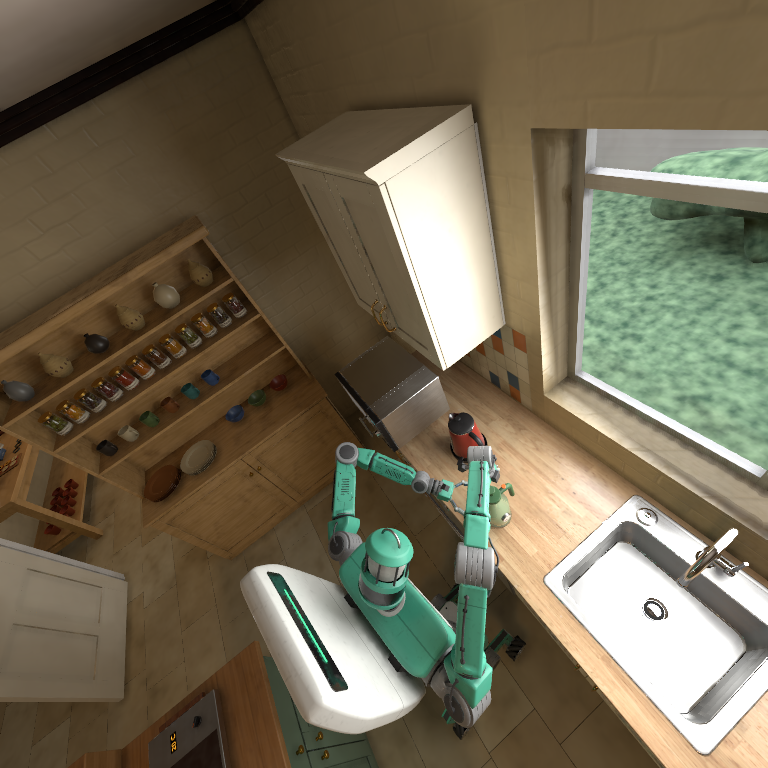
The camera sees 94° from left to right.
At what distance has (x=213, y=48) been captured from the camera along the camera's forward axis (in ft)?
5.604

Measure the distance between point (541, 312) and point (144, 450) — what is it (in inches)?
105.60

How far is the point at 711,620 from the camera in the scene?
4.019 ft

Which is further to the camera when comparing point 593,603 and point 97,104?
point 97,104

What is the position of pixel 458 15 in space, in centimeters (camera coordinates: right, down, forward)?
(17.0, -84.1, 81.5)

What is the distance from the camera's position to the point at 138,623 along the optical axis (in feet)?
9.250

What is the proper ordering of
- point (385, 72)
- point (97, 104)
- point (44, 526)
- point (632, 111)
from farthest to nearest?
point (44, 526) → point (97, 104) → point (385, 72) → point (632, 111)

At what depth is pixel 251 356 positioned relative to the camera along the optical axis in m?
2.420

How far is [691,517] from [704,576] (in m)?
0.183

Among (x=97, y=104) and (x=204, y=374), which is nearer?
(x=97, y=104)

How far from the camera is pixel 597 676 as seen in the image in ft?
3.659

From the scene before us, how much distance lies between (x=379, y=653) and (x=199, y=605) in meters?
2.399

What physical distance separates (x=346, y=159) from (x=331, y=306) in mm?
1768

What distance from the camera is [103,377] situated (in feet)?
7.077

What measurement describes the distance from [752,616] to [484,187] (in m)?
1.536

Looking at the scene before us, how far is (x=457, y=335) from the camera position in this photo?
134.6cm

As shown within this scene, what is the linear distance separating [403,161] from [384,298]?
601mm

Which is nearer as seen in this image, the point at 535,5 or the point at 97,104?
the point at 535,5

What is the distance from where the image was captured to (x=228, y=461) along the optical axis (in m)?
2.375

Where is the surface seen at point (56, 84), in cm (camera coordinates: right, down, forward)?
(-135.8, -124.2, 148.1)

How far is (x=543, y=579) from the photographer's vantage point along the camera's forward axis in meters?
1.319

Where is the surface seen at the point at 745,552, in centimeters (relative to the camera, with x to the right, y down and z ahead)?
(114.0, 53.2, 112.7)

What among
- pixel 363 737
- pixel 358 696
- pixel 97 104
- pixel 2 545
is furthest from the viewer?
pixel 2 545
